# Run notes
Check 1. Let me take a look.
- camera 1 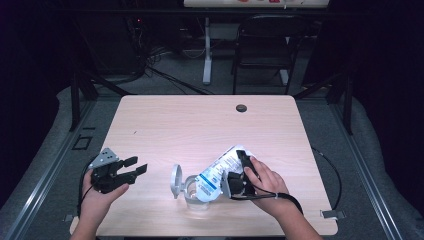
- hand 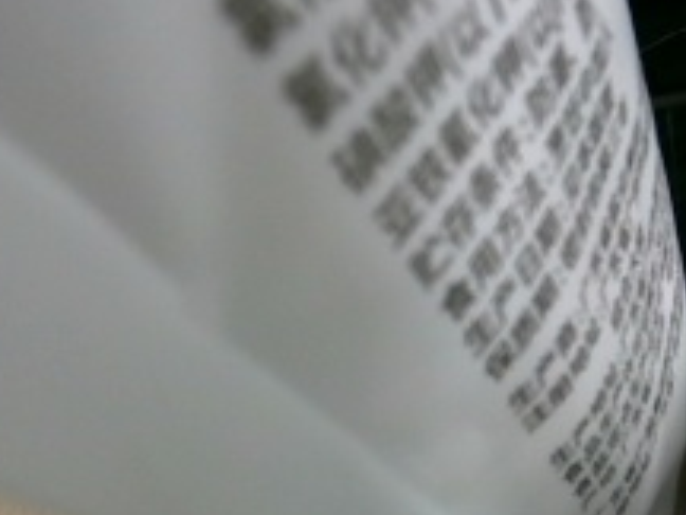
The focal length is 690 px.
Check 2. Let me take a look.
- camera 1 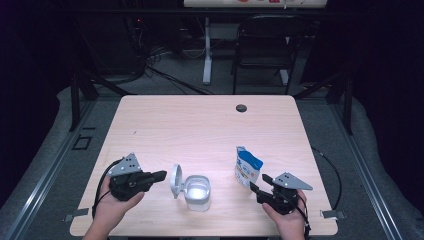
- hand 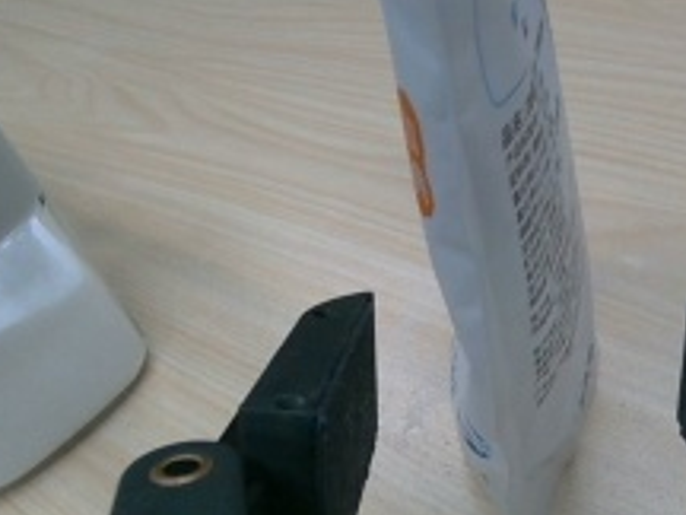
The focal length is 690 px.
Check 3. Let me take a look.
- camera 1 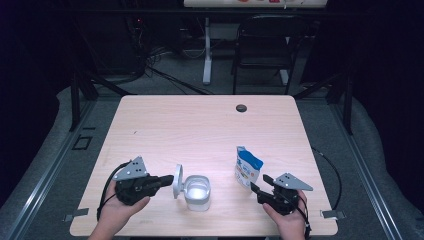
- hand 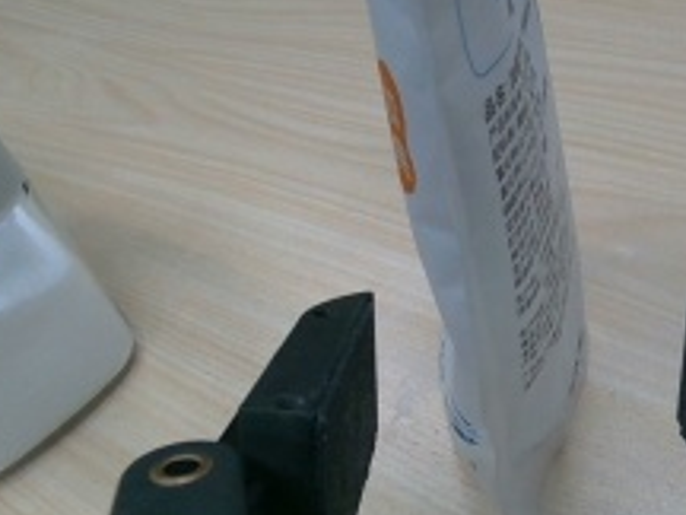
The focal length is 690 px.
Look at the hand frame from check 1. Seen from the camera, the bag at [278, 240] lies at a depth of 4.6 cm.
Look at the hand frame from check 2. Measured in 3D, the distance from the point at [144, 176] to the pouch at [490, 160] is 26.3 cm.
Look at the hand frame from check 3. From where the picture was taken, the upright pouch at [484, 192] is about 9.3 cm away.
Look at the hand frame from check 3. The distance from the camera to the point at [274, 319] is 23.5 cm.
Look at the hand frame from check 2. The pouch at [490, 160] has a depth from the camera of 8.8 cm.
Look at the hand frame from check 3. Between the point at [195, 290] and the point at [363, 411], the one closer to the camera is the point at [363, 411].
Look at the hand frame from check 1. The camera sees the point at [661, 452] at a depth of 7.5 cm.
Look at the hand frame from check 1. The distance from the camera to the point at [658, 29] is 181.2 cm.
